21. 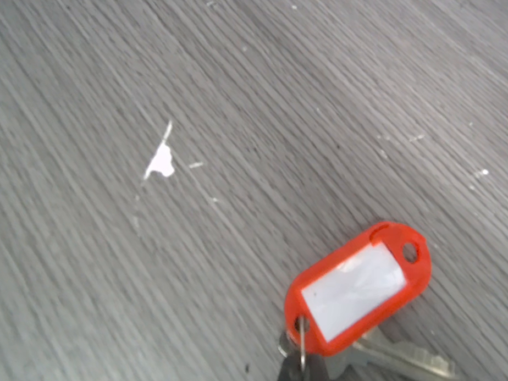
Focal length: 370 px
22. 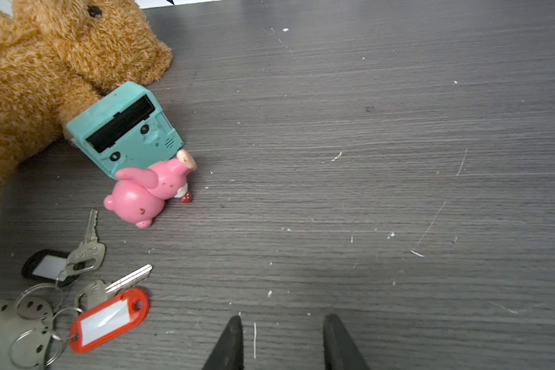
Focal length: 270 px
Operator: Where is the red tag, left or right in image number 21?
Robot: Right
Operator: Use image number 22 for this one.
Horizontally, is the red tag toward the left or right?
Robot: Left
